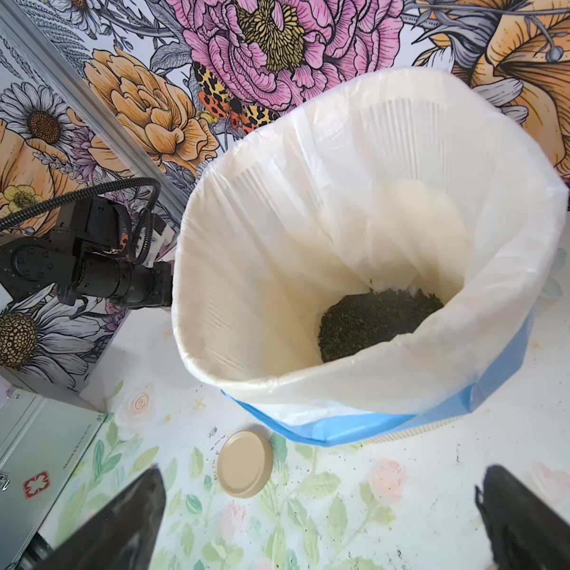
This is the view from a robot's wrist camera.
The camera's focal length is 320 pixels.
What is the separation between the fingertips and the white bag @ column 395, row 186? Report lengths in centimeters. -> 30.8 cm
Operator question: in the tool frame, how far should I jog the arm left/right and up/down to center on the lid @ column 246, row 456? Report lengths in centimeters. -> left: 11.0 cm / down: 30.2 cm
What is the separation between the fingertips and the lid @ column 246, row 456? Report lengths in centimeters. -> 40.7 cm
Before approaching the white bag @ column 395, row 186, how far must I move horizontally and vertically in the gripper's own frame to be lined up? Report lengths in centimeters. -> right: 7.6 cm / up: 3.4 cm
